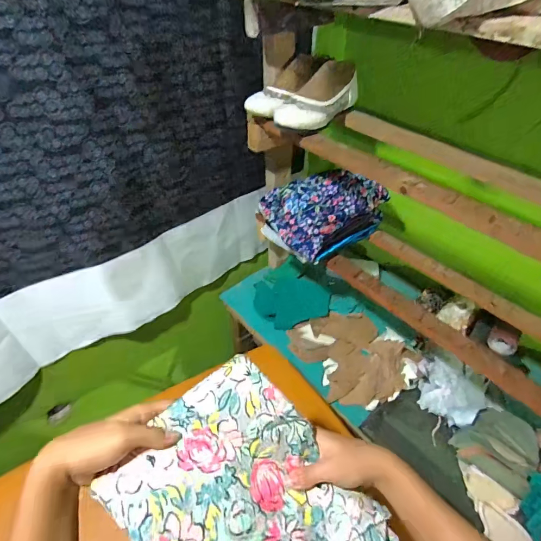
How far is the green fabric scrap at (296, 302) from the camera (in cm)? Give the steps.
Edge pixels: (253, 302), (329, 302)
Real span across the view: about 21.7 cm
Apparent span = 329 - 253 = 76 px
Focal length: about 360 px
Depth = focal length * real span / apparent span = 360 * 21.7 / 76 = 102.8 cm
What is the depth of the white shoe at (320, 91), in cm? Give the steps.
Edge pixels: (281, 127), (350, 61)
Real span across the view: about 18.0 cm
Apparent span = sqrt((350 - 281)^2 + (127 - 61)^2) = 95 px
Depth = focal length * real span / apparent span = 360 * 18.0 / 95 = 68.2 cm
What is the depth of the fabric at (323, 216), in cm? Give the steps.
Edge pixels: (266, 238), (386, 189)
Real span across the view: about 29.4 cm
Apparent span = sqrt((386 - 266)^2 + (238 - 189)^2) = 130 px
Depth = focal length * real span / apparent span = 360 * 29.4 / 130 = 81.4 cm
